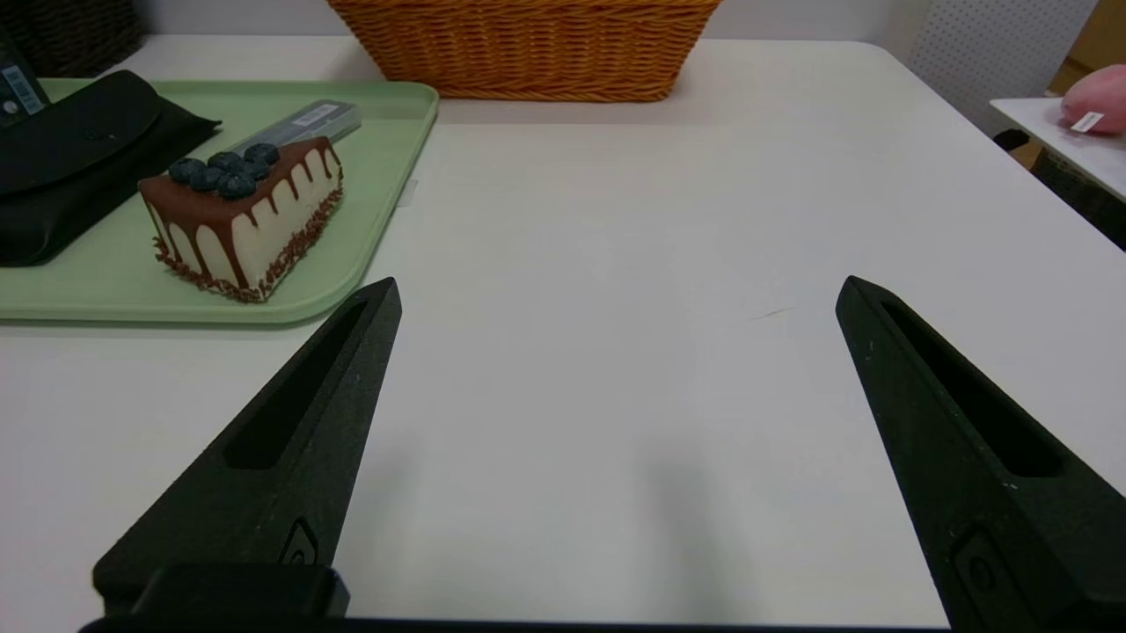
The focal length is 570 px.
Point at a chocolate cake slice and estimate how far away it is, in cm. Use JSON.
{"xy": [240, 209], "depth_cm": 24.2}
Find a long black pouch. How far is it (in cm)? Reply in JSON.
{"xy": [111, 134], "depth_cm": 32.8}
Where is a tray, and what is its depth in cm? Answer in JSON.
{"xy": [107, 282], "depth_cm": 27.8}
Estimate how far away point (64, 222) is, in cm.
29.8
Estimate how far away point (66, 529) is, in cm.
18.9
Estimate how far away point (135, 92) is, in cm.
36.2
